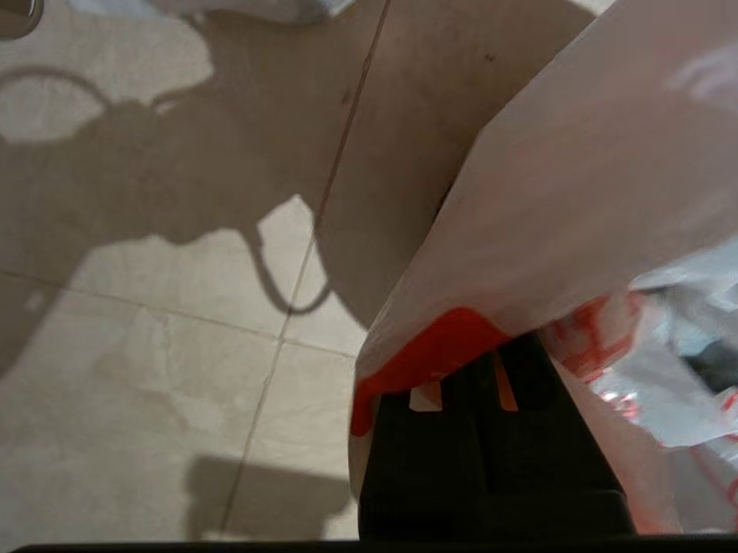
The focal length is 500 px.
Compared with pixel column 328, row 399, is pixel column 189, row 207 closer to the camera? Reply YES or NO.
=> YES
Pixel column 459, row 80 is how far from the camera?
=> 13.9 inches
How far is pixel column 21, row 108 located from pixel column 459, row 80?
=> 11.4 inches
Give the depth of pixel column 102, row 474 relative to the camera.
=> 17.8 inches
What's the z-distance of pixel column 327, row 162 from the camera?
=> 14.5 inches
